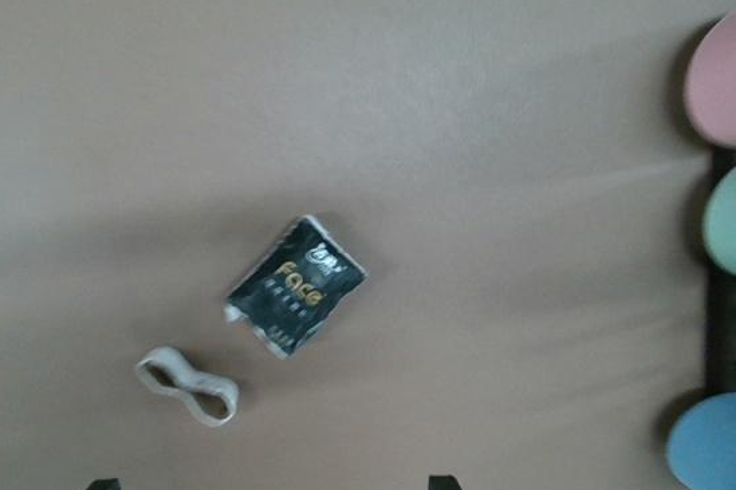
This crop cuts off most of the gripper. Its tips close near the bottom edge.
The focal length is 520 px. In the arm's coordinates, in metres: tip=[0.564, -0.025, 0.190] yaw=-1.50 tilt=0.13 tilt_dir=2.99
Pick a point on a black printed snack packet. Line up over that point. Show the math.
Black printed snack packet: at (287, 296)
Going straight down, the gripper lands at: (298, 326)
Gap right in the image ≈ -0.007 m
Gap up in the image ≈ 0.021 m
Image right, in the arm's axes = (cos(yaw), sin(yaw)) = (cos(-1.50), sin(-1.50)) = (0.071, -0.997)
Image up, in the arm's axes = (-sin(yaw), cos(yaw)) = (0.997, 0.071)
Move = gap right · image right + gap up · image up = -0.007 · (0.071, -0.997) + 0.021 · (0.997, 0.071) = (0.020, 0.008) m
New position = tip + move = (0.564, -0.025) + (0.020, 0.008) = (0.584, -0.017) m
Length of the move = √(0.020² + 0.008²) = 0.022 m
Lined up to begin with (within 0.02 m)? 0.022 ≥ 0.02, so no
